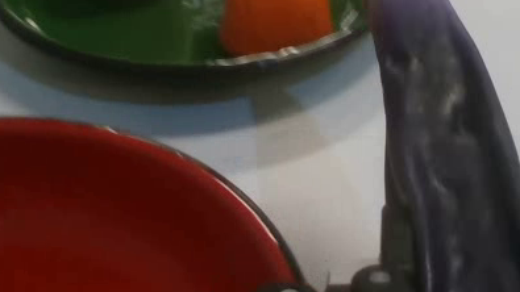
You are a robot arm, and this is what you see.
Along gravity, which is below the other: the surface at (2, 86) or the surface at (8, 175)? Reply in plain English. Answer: It's the surface at (2, 86).
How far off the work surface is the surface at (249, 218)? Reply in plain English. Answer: Its height is 3.6 centimeters.
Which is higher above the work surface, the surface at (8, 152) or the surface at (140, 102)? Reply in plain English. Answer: It's the surface at (8, 152).
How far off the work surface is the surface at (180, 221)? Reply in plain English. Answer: It's 2.0 centimeters up.
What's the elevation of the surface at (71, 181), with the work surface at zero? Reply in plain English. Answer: It's 1.9 centimeters up.
